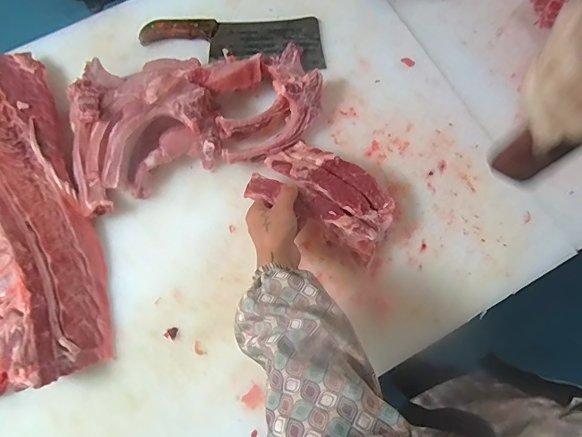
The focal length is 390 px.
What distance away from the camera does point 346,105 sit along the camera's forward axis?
69.5 cm

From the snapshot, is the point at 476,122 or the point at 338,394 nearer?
the point at 338,394

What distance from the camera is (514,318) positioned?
3.546 ft

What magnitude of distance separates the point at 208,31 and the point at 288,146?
27.4 cm

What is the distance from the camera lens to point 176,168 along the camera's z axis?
2.176 feet

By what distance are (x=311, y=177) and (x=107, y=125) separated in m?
0.33

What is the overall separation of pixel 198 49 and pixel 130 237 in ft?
1.17

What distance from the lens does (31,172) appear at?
0.61m

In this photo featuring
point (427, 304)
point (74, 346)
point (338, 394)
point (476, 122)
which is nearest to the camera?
point (338, 394)

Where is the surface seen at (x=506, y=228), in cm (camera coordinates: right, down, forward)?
(34.8, 1.6, 63.0)

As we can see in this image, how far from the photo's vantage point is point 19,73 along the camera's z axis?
668mm

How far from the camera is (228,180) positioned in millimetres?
648

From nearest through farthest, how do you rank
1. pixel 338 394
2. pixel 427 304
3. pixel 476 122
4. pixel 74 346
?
pixel 338 394
pixel 74 346
pixel 427 304
pixel 476 122

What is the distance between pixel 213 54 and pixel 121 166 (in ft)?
0.87

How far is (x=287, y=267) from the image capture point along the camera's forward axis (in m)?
0.46

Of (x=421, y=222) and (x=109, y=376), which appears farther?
(x=421, y=222)

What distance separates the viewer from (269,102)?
2.314ft

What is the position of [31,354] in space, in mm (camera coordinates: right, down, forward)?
(-334, 175, 511)

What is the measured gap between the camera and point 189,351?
58.7 cm

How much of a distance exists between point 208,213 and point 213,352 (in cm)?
21.6

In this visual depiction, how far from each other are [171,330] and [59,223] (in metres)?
0.23

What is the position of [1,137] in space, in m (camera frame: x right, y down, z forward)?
(-0.445, -0.124, 0.612)

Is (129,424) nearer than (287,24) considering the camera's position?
Yes
